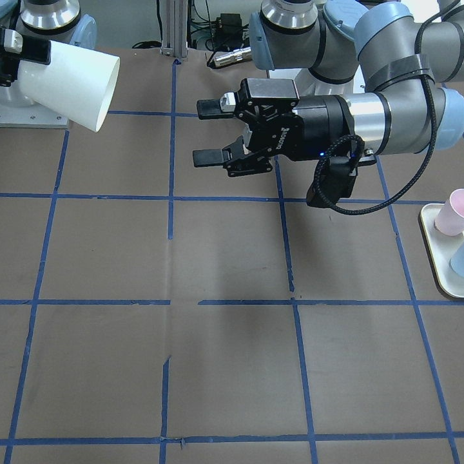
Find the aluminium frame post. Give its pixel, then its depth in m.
(174, 44), 1.161 m
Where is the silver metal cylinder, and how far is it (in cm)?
(238, 55), 118.0 cm
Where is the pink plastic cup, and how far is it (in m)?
(463, 208), 0.939 m
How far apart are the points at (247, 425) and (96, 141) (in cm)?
68.8
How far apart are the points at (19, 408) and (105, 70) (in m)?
0.586
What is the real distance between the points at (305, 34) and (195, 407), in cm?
75.1
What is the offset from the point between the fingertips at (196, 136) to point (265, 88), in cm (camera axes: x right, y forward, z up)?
7.4, -5.6, 3.7
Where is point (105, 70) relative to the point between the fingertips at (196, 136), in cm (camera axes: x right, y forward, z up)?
-8.6, -9.2, 4.3
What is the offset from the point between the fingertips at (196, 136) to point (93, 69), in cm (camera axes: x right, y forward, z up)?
-9.7, -9.4, 4.4
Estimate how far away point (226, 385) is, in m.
0.783
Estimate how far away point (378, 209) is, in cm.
98.9
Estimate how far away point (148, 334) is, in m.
0.824
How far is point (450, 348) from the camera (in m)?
0.834
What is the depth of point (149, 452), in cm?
72.3
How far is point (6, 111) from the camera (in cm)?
105.0
